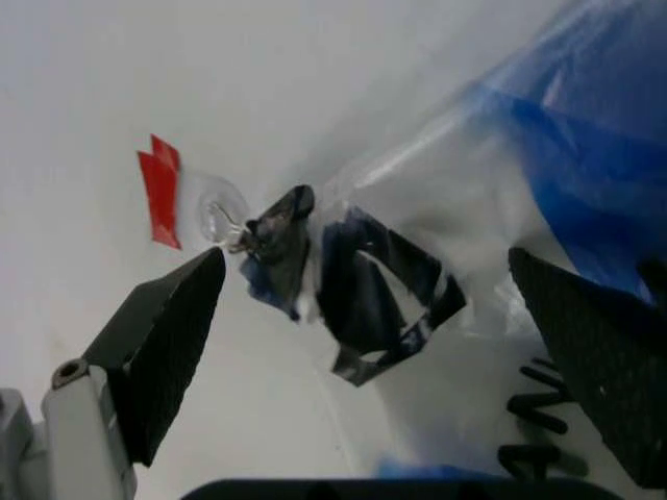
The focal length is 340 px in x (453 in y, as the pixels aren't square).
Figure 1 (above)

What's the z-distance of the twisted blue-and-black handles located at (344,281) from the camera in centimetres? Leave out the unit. 15.1
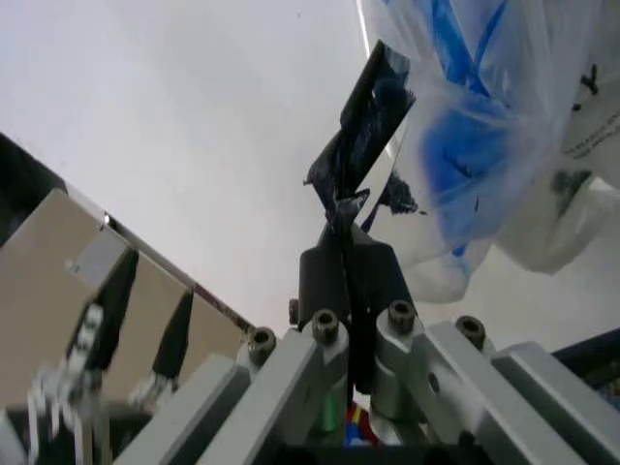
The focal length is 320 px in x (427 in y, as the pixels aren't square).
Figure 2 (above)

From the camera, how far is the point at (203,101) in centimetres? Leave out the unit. 48.0
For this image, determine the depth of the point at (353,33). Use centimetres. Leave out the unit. 33.9
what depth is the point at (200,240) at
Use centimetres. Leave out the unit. 72.5
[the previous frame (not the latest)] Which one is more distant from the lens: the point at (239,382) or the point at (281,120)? point at (239,382)
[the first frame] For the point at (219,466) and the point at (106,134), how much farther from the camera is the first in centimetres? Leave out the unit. 11.4
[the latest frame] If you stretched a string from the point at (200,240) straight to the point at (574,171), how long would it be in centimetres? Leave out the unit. 66.3
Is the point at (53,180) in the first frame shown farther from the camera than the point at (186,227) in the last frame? no
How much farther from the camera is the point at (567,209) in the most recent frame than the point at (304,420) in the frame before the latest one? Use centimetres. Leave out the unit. 5.7
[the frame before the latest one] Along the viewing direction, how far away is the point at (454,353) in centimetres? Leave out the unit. 17.7
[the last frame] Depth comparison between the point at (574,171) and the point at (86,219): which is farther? point at (86,219)
